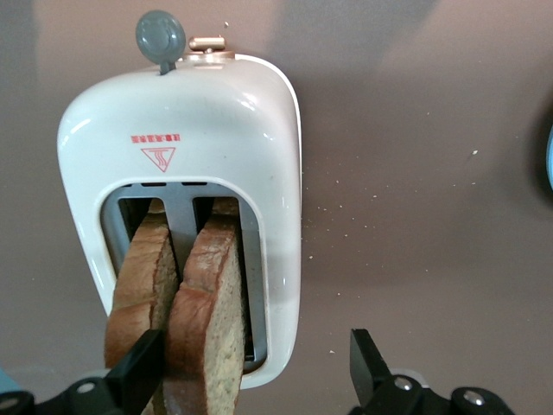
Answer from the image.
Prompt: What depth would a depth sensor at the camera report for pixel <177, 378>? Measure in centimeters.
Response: 14.4 cm

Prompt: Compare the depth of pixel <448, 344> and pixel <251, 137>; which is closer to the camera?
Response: Pixel <251, 137>

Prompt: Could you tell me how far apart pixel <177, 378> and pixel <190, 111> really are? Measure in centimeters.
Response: 12.0 cm

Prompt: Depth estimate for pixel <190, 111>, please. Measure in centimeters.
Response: 15.6 cm

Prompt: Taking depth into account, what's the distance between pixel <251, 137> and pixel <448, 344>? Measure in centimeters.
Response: 42.7 cm

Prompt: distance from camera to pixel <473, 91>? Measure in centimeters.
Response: 29.9 cm

